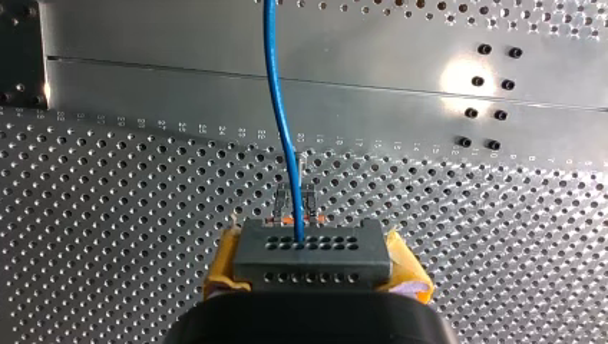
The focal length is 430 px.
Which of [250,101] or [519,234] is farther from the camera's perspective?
[519,234]

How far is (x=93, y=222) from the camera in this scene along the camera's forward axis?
464 mm

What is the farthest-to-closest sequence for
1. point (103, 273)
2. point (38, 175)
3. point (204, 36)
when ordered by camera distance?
point (103, 273)
point (38, 175)
point (204, 36)

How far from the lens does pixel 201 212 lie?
46.1cm

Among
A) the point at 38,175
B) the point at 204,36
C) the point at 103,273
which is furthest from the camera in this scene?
the point at 103,273

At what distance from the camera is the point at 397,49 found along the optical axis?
0.413 meters

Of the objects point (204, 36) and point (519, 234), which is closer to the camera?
point (204, 36)

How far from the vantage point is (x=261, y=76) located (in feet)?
1.383

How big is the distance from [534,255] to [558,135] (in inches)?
5.35

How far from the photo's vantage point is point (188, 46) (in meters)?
0.410

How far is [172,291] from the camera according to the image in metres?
0.490

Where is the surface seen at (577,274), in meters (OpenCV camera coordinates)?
(0.307, 0.102, 0.490)

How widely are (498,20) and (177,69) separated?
0.308 m

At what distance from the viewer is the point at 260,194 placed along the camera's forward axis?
0.460 m

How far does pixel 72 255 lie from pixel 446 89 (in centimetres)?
43.2

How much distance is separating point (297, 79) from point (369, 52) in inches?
2.88

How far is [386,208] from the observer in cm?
46.3

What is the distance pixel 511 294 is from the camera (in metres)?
0.497

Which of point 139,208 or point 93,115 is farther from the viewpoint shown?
point 139,208

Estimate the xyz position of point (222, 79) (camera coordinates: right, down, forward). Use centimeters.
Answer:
(-8.0, -10.1, 41.9)

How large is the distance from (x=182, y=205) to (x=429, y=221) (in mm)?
266

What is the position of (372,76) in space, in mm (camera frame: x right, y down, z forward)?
(65, -105, 421)

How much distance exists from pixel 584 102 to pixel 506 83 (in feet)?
0.277
